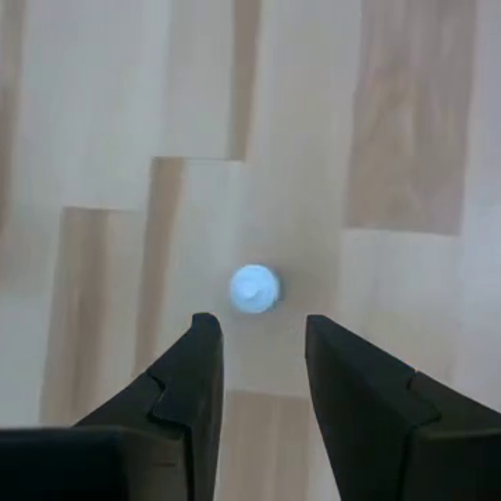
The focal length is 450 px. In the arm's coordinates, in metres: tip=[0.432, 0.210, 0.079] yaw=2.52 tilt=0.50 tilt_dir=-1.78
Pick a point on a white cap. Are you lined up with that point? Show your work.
White cap: pixel (255, 287)
Going straight down, the gripper lands at: (289, 316)
Error right in the picture ≈ -0.009 m
Error up in the picture ≈ 0.011 m
Picture right, in the arm's axes = (cos(yaw), sin(yaw)) = (cos(2.52), sin(2.52)) = (-0.813, 0.582)
Picture up, in the arm's axes = (-sin(yaw), cos(yaw)) = (-0.582, -0.813)
Move = error right · picture right + error up · picture up = -0.009 · (-0.813, 0.582) + 0.011 · (-0.582, -0.813) = (0.001, -0.014) m
New position = tip + move = (0.432, 0.210) + (0.001, -0.014) = (0.433, 0.196) m
Distance to move = √(0.001² + (-0.014)²) = 0.014 m
Lined up (within 0.02 m)? 0.014 < 0.02, so yes
